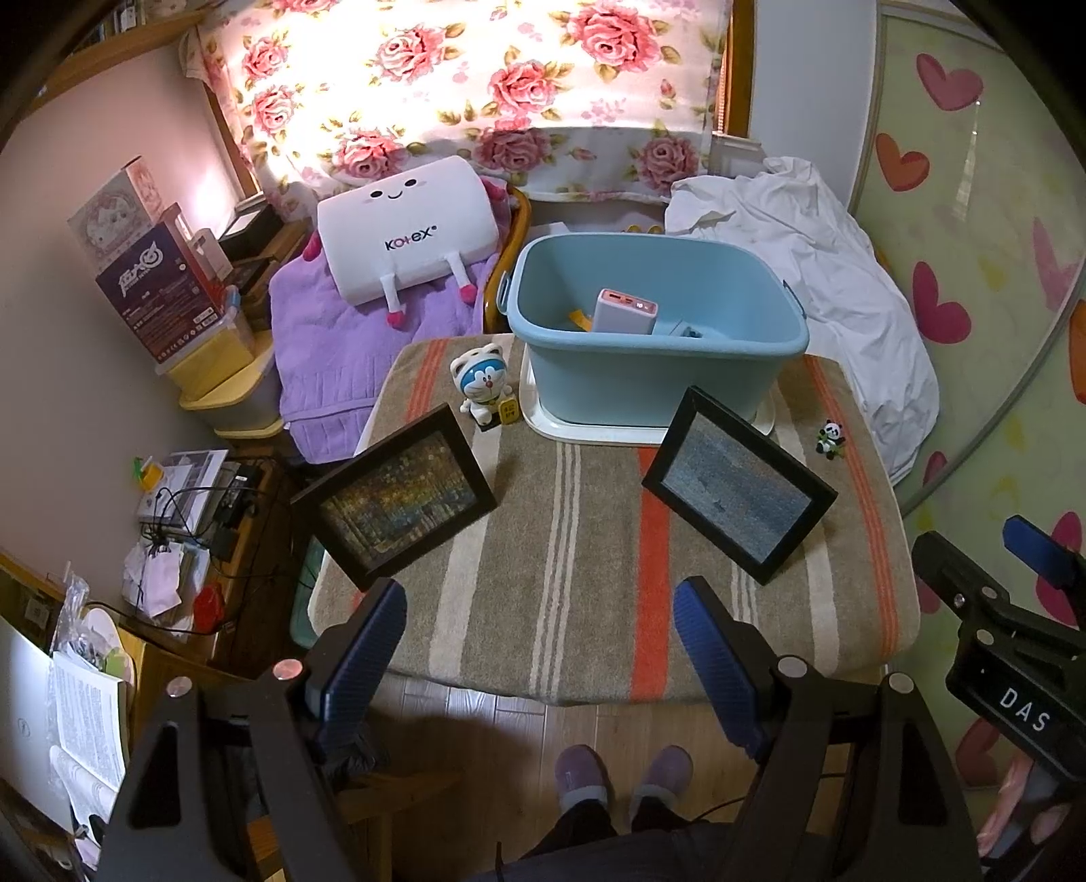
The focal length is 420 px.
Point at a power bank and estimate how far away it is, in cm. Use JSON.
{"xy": [626, 313], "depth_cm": 44.9}
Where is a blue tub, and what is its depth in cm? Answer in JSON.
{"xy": [652, 380], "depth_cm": 42.6}
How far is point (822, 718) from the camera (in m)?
0.053
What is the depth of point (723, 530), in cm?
41.0
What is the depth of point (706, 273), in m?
0.533
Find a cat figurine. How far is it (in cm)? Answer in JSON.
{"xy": [484, 391], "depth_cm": 48.0}
